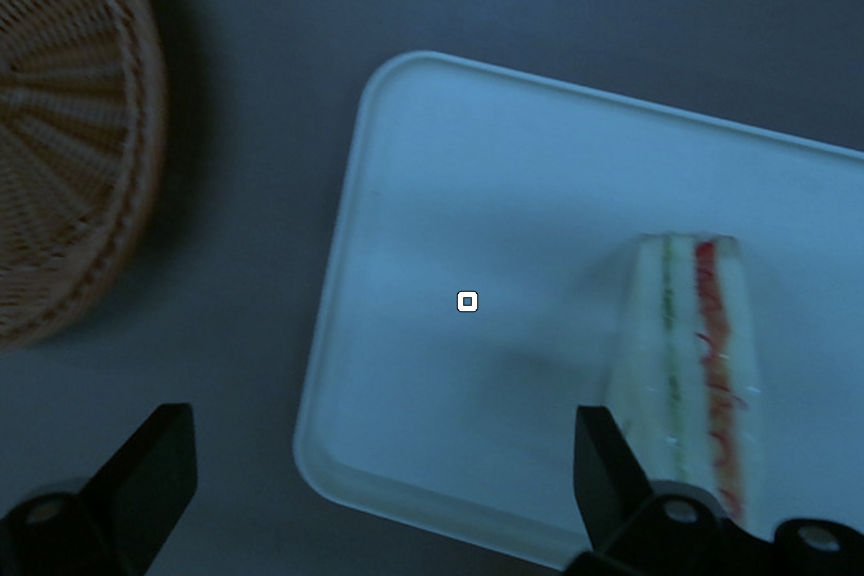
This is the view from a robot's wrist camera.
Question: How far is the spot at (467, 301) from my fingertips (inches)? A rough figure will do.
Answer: Approx. 8 inches.

